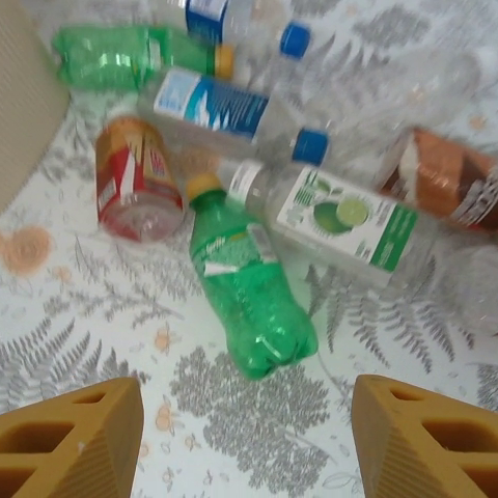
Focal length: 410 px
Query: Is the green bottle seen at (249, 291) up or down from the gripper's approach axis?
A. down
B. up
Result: A
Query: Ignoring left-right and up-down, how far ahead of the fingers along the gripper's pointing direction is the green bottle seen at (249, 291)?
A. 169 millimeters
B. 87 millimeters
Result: A
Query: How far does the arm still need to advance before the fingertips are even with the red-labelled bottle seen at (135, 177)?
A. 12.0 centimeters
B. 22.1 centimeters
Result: B
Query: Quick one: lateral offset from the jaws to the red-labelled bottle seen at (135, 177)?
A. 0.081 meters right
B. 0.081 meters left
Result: B
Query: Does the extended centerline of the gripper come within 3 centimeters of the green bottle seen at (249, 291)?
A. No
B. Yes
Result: A
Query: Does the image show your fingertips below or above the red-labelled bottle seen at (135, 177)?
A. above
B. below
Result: B
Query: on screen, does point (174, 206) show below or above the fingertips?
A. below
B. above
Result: B
